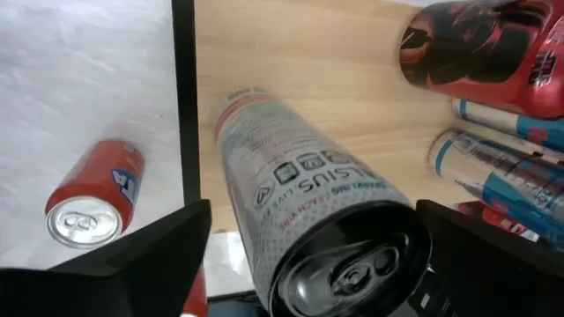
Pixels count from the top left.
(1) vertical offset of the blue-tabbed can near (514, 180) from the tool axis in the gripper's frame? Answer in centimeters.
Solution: 3.0 down
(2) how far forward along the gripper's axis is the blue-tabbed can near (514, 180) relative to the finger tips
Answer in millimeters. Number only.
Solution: 97
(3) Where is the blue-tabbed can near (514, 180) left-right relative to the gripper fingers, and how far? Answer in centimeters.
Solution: 16.1 to the right
